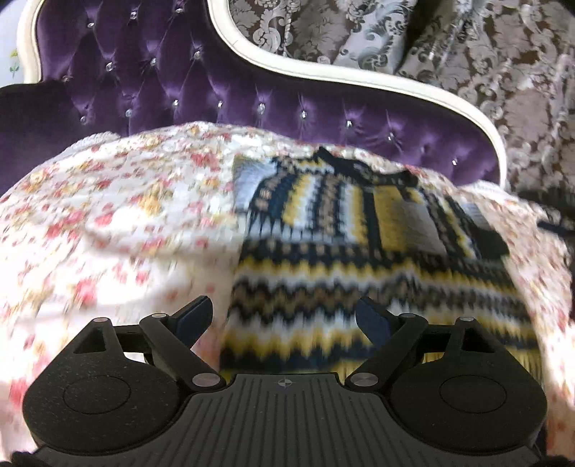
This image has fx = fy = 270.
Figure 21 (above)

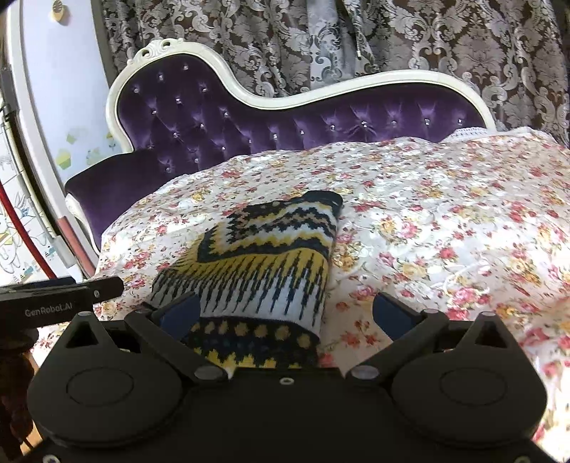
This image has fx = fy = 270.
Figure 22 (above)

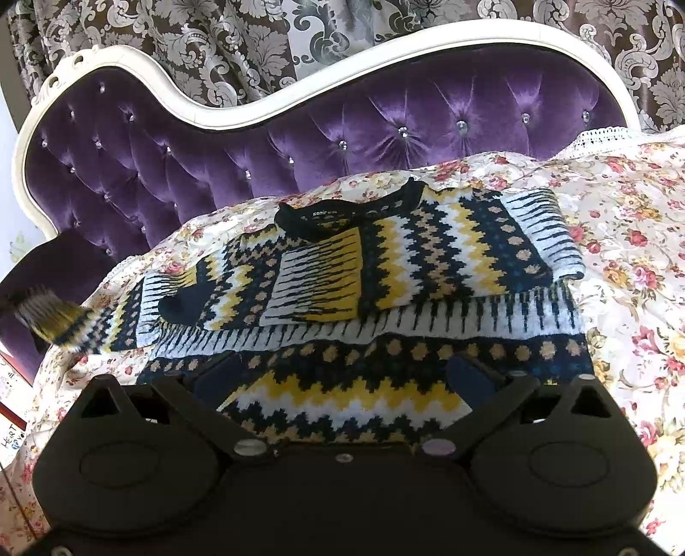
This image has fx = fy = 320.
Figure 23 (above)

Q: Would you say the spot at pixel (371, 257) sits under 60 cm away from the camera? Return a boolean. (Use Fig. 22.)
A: true
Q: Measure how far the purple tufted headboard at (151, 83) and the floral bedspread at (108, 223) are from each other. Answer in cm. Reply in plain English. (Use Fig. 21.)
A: About 37.9 cm.
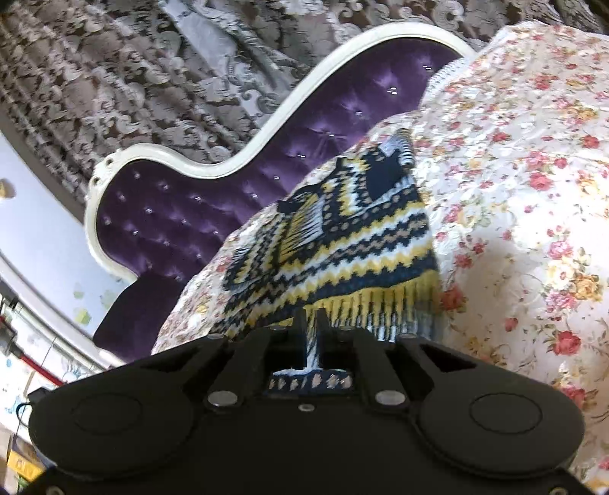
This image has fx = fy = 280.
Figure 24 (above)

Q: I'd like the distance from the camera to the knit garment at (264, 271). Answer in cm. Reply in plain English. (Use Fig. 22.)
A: It's roughly 23.8 cm from the lens.
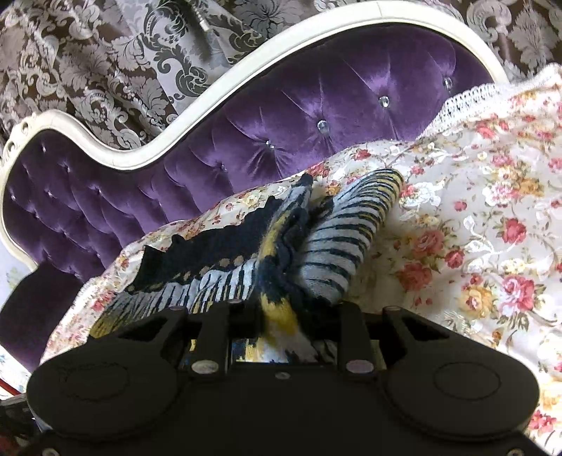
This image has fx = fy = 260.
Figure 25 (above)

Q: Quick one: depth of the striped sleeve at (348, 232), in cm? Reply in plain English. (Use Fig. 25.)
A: Around 12.9 cm.
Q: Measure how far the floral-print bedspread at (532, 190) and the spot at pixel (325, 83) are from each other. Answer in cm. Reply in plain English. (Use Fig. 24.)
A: 50.3 cm
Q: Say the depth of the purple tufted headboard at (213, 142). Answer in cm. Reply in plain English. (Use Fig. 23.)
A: It's 49.7 cm away.
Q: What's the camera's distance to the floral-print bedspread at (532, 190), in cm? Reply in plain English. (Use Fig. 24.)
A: Maybe 18.8 cm.
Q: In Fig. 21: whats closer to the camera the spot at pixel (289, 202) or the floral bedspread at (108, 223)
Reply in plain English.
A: The floral bedspread at (108, 223) sits closer.
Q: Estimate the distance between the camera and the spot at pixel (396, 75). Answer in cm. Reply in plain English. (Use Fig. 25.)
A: That's 26.4 cm.
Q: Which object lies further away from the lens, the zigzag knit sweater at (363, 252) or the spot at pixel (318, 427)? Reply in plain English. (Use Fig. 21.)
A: The zigzag knit sweater at (363, 252).
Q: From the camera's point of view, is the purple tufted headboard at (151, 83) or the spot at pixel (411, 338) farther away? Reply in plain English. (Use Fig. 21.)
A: That's the purple tufted headboard at (151, 83).
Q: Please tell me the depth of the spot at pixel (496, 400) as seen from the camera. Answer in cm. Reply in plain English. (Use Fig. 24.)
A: Maybe 4.7 cm.
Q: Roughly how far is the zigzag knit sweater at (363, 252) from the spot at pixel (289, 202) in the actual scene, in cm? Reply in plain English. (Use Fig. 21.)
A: Around 9.3 cm, point to point.
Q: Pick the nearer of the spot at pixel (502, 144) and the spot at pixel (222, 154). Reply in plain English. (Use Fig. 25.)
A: The spot at pixel (502, 144), it seems.
